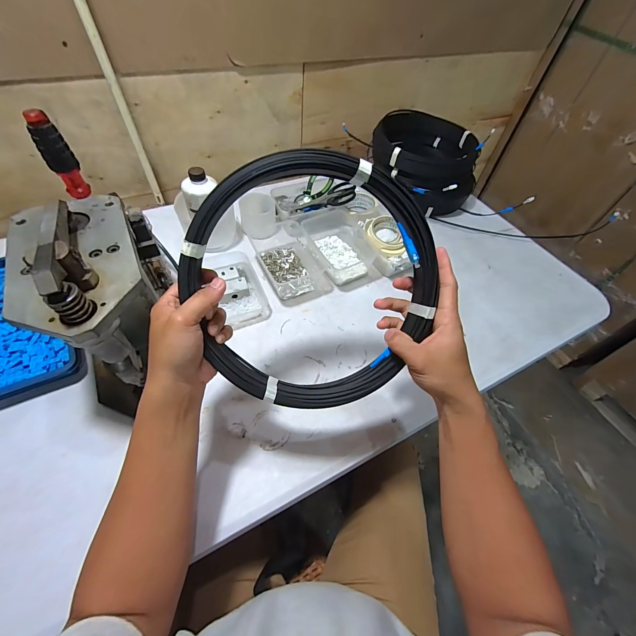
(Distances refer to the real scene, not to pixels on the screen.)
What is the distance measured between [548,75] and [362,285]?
46.21 inches

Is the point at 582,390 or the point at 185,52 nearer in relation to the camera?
the point at 185,52

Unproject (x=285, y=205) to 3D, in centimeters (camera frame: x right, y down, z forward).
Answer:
(-8.3, -29.0, 76.6)

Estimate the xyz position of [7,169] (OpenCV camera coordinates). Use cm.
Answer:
(-66.6, -31.8, 63.9)

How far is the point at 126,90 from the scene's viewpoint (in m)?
0.654

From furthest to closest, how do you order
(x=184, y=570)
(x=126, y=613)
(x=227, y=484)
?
1. (x=227, y=484)
2. (x=184, y=570)
3. (x=126, y=613)

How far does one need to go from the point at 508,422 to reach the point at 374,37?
4.710 feet

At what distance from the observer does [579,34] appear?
3.205ft

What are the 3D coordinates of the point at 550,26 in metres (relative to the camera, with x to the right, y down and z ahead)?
(0.802, -1.005, 1.025)

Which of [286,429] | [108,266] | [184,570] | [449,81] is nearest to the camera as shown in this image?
[184,570]

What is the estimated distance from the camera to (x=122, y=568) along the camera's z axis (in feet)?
0.898

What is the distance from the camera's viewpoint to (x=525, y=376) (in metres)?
1.322

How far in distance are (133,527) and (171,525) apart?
0.113ft

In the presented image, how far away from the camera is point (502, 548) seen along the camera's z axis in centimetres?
29.6

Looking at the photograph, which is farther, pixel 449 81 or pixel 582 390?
pixel 582 390

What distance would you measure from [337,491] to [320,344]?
687 mm

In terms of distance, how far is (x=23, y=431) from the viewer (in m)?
0.443

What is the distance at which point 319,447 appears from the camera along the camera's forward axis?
1.498 ft

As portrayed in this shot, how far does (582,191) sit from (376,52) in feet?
2.944

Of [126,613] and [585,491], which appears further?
[585,491]

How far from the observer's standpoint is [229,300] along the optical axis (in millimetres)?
604

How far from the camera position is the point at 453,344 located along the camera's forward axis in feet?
1.048

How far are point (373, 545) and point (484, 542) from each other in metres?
0.272
